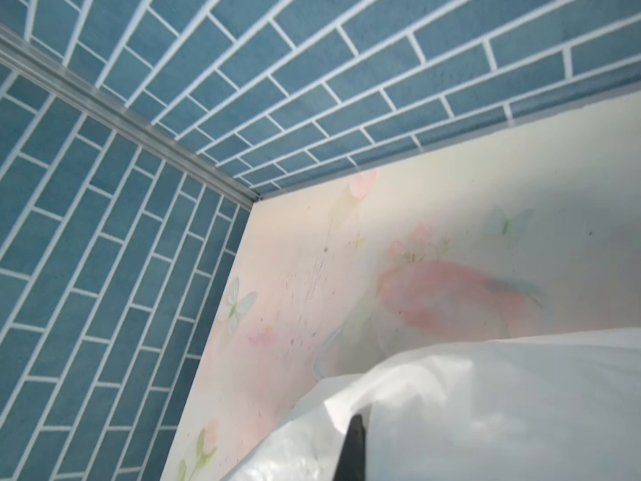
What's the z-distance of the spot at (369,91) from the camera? 385 millimeters
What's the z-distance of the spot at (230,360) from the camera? 523 millimeters
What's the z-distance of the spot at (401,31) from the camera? 309 millimeters
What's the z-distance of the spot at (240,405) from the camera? 459 millimeters
